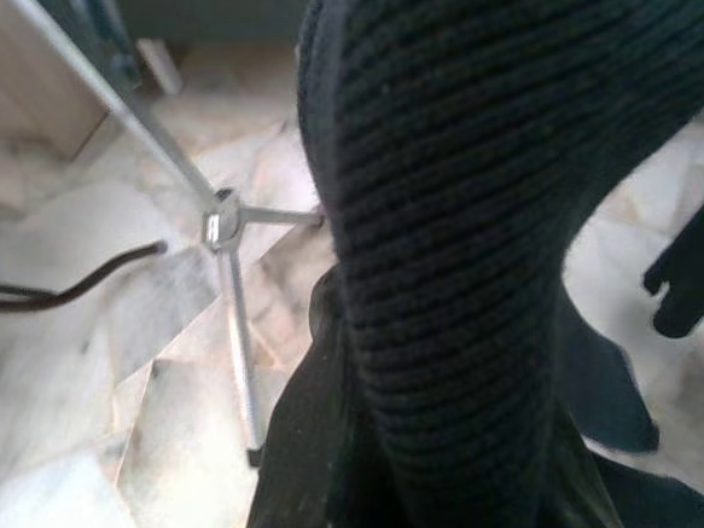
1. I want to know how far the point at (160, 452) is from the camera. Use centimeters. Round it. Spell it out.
seventy-three centimetres
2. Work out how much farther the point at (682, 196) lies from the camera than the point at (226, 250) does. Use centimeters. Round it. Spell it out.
twenty-one centimetres
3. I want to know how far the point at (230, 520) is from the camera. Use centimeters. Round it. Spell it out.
sixty-six centimetres
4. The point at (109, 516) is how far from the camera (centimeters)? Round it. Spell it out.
sixty-nine centimetres
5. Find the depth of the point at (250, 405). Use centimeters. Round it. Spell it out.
sixty-five centimetres
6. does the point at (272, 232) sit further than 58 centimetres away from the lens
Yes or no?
yes
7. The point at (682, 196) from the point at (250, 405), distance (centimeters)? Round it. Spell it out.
seventy-eight centimetres
